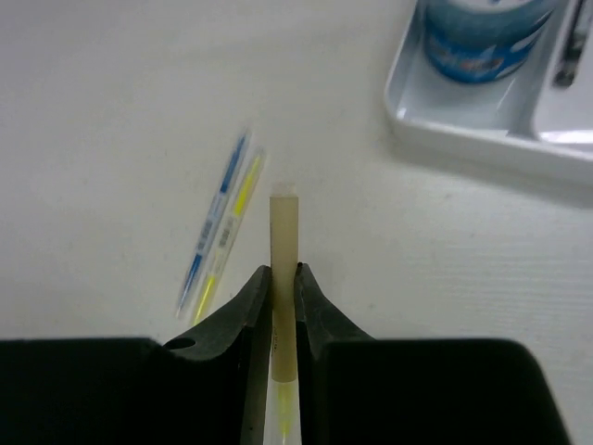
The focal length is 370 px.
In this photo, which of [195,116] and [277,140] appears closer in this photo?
[277,140]

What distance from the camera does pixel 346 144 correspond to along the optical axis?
247 mm

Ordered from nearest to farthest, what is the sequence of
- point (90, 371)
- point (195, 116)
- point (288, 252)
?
1. point (90, 371)
2. point (288, 252)
3. point (195, 116)

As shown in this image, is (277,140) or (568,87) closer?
(568,87)

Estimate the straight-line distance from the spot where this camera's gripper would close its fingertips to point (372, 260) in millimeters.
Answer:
101

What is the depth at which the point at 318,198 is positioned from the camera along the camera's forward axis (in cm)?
25.0

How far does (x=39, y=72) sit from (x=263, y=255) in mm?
299

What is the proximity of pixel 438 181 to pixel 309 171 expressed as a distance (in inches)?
3.32

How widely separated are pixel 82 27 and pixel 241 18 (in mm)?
168

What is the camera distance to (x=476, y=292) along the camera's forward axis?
21.4 centimetres

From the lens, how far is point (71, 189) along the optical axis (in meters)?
0.325

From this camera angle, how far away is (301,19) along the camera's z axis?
0.874 ft

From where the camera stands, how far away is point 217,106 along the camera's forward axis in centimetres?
28.3

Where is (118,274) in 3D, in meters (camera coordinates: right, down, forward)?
(-0.148, 0.041, 0.300)

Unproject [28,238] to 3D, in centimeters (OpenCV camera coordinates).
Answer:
(-25.2, 1.3, 33.7)

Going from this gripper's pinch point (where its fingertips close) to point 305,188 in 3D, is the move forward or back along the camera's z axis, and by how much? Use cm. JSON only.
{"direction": "forward", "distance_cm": 10.5}

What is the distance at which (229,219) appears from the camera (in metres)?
0.270

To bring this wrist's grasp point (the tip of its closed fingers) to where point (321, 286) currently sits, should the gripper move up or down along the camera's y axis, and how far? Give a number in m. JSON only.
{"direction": "down", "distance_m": 0.022}

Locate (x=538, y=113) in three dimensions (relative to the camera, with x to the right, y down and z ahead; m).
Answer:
(0.139, -0.065, 0.210)

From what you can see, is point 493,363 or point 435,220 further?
point 435,220

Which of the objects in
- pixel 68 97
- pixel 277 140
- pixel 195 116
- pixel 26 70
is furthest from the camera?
pixel 26 70

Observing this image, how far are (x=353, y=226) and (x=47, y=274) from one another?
278mm

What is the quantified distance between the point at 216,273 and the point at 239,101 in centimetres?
13.1

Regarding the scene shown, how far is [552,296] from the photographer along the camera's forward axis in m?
0.202

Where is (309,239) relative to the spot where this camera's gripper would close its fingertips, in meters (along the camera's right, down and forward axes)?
(0.012, -0.009, 0.101)

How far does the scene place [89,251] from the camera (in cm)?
31.2

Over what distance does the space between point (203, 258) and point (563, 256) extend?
23.1cm
